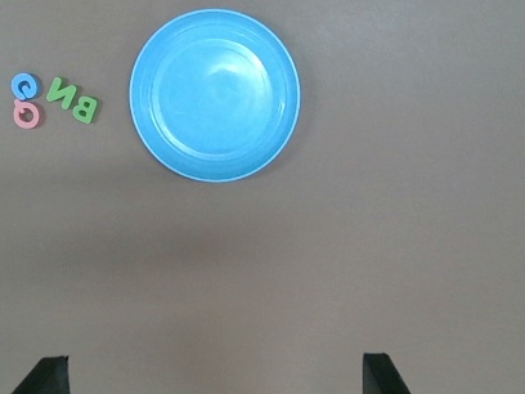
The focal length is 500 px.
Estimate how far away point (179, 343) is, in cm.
66.4
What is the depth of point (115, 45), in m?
0.594
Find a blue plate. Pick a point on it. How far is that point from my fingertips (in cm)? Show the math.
Where the fingertips would meet: at (215, 363), depth ≈ 16.4 cm
Blue plate: at (214, 95), depth ≈ 59.7 cm
Forward = object depth - fingertip depth = 59.7 - 16.4 = 43.3 cm
Right of the fingertips ≈ -3.0 cm
Down from the fingertips ≈ -16.3 cm
Total distance = √(forward² + right² + down²) = √(43.3² + (-3.0)² + (-16.3)²) = 46.4 cm
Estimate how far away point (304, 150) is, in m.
0.608
